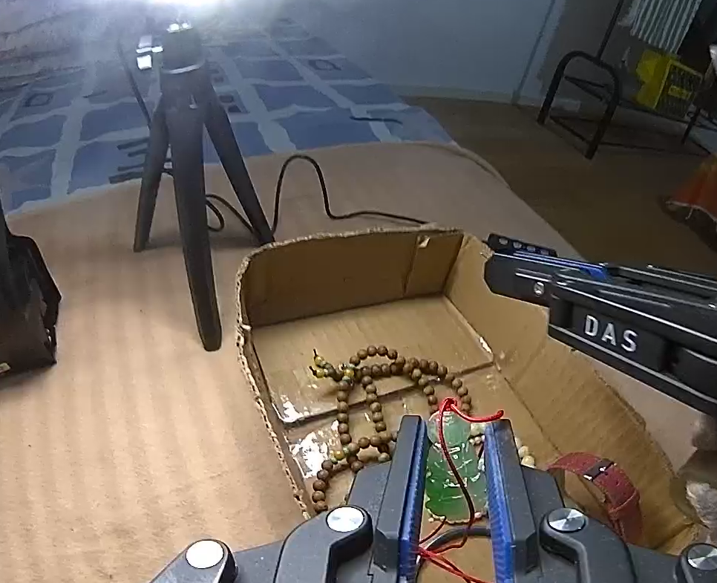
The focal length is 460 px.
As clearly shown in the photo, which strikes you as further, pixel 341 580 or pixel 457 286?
pixel 457 286

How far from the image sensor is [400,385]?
0.278m

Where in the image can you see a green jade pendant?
(455, 468)

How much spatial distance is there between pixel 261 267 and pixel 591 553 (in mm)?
245

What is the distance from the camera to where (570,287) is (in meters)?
0.118

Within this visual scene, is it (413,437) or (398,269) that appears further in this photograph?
(398,269)

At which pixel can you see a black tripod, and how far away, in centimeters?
(184, 182), 26.2 centimeters

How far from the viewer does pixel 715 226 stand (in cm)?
120.0

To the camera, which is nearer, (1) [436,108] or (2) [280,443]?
(2) [280,443]

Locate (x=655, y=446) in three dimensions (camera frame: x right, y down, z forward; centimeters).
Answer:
(15.4, 8.3, 19.5)

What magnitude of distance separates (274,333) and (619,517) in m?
0.232

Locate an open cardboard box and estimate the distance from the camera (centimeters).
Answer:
(332, 271), 30.4 centimeters

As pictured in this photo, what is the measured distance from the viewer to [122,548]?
7.40 inches

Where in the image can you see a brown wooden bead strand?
(372, 392)

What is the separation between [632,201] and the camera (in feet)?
4.436

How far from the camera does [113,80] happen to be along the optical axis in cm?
70.2

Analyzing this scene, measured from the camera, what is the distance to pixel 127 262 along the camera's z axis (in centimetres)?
34.6

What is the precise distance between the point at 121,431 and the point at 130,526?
6.0 cm

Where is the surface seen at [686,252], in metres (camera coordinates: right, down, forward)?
(1.009, -0.137, 1.158)

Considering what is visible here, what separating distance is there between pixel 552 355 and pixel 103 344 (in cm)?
30.0

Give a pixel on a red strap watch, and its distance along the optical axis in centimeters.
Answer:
(607, 479), 17.8 centimeters

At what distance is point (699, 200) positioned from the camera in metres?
1.232
